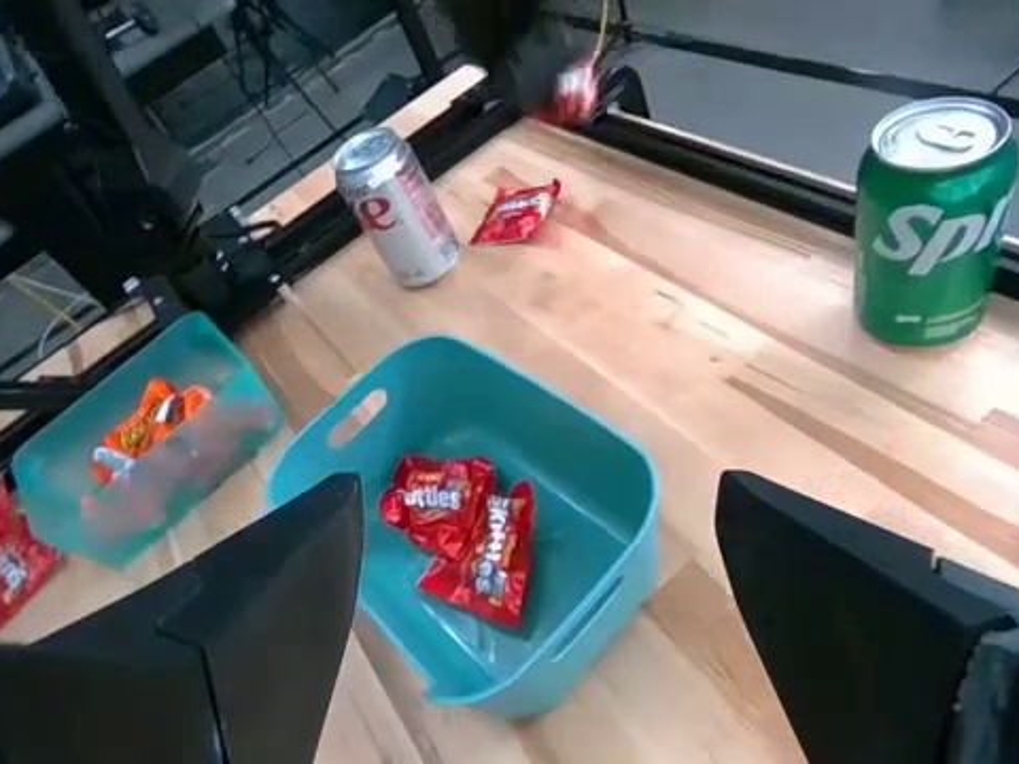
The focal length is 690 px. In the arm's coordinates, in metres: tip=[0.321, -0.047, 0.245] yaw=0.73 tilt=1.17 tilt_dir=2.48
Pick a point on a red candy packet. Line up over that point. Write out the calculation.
Red candy packet: at (478, 582)
Where the gripper would land: below the picture
Offset right in the picture ≈ -0.108 m
Offset up in the picture ≈ 0.117 m
Picture right, in the arm's axes = (cos(yaw), sin(yaw)) = (cos(0.73), sin(0.73)) = (0.745, 0.667)
Picture up, in the arm's axes = (-sin(yaw), cos(yaw)) = (-0.667, 0.745)
Move = offset right × picture right + offset up × picture up = -0.108 × (0.745, 0.667) + 0.117 × (-0.667, 0.745) = (-0.158, 0.015) m
Goal = tip + move = (0.321, -0.047) + (-0.158, 0.015) = (0.163, -0.032) m
Distance to move = √((-0.158)² + 0.015²) = 0.159 m
Lined up before moving (within 0.02 m)? 0.159 ≥ 0.02, so no
